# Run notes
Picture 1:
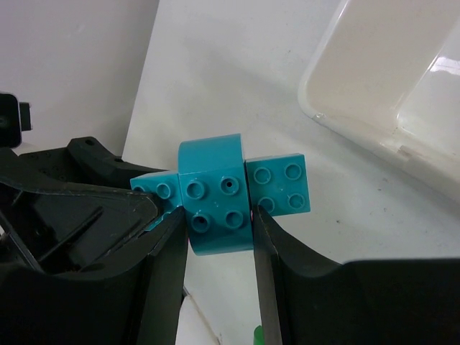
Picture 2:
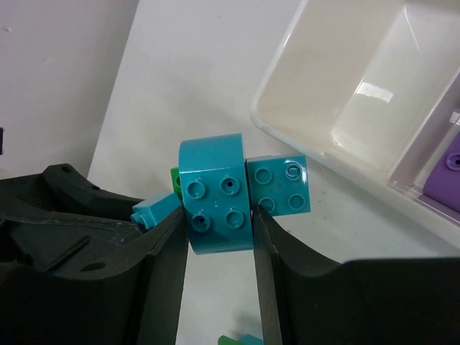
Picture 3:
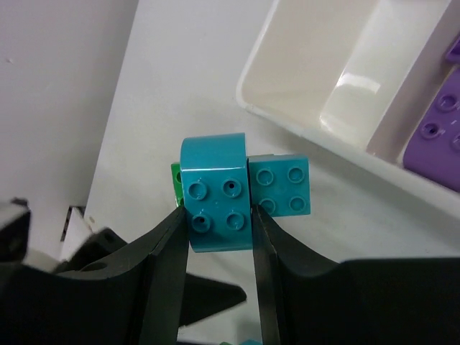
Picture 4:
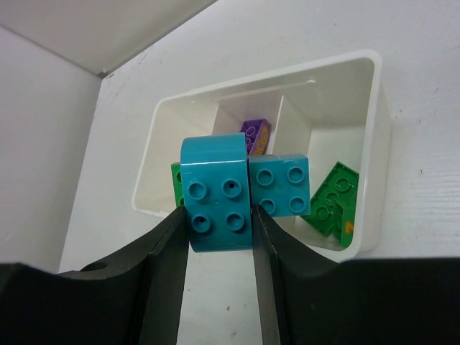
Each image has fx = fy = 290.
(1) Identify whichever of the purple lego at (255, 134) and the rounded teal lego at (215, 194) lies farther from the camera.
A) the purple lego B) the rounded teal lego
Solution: A) the purple lego
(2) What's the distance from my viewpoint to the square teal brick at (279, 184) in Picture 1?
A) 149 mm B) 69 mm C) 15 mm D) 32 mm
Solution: A) 149 mm
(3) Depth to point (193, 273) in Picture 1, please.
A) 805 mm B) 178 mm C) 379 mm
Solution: C) 379 mm
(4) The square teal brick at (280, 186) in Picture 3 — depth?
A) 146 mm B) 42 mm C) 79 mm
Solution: A) 146 mm
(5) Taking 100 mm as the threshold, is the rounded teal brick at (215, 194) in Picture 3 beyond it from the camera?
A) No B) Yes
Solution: B) Yes
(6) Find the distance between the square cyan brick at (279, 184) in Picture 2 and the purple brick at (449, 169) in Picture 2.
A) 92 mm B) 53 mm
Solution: A) 92 mm
